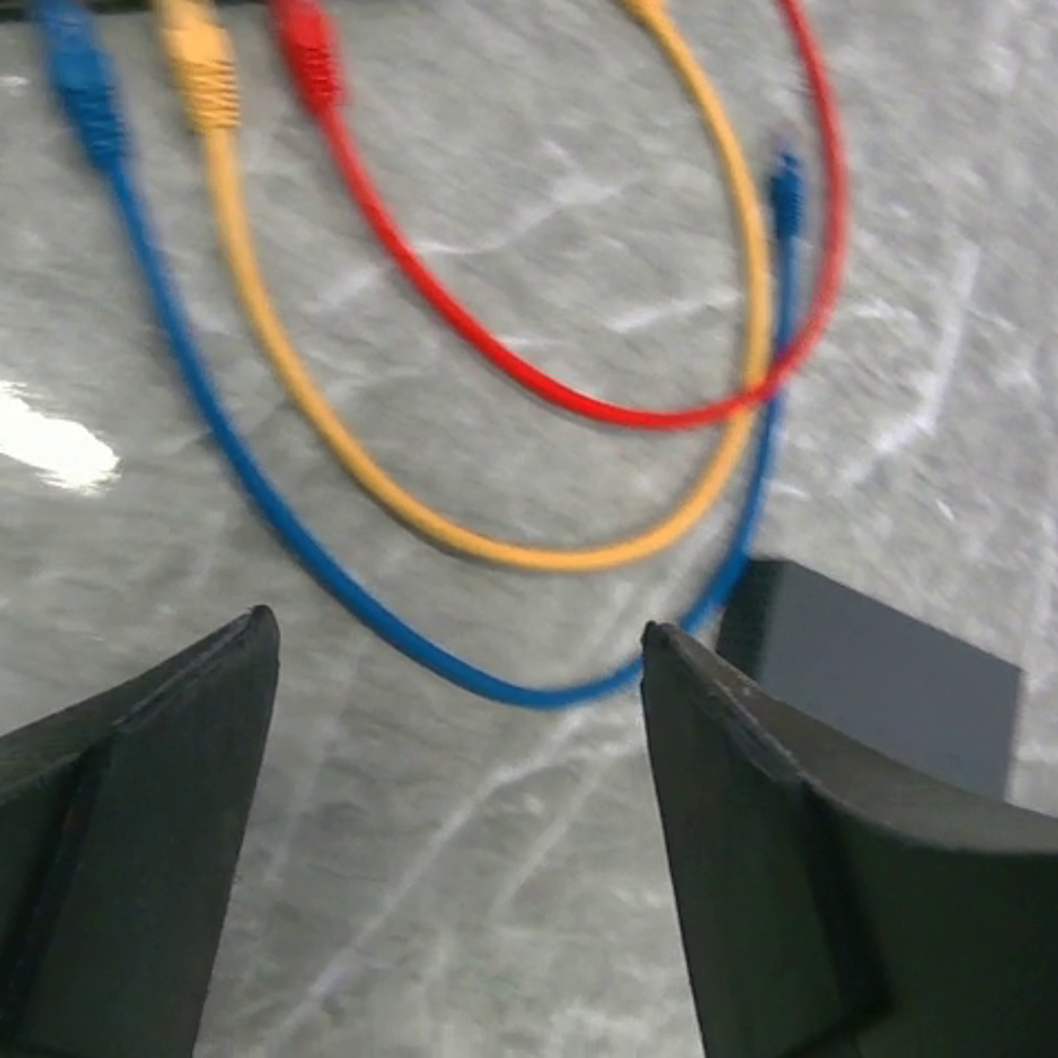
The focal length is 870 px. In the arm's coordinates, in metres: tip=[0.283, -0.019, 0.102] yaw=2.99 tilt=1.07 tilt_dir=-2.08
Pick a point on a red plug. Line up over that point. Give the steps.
Red plug: pixel (305, 32)
Spot straight below the gripper: (280, 623)
Offset right in the image ≈ -0.007 m (as if seen from straight overhead; perspective puts the point's pixel right of the landing spot)
Offset up in the image ≈ 0.150 m
Image right, in the arm's axes = (cos(yaw), sin(yaw)) = (cos(2.99), sin(2.99)) = (-0.989, 0.151)
Image up, in the arm's axes = (-sin(yaw), cos(yaw)) = (-0.151, -0.989)
Move = offset right * image right + offset up * image up = -0.007 * (-0.989, 0.151) + 0.150 * (-0.151, -0.989) = (-0.016, -0.149) m
New position = tip + move = (0.283, -0.019) + (-0.016, -0.149) = (0.267, -0.168) m
Distance to move = sqrt((-0.016)^2 + (-0.149)^2) = 0.150 m
Lined up already (within 0.02 m)? 0.150 >= 0.02, so no
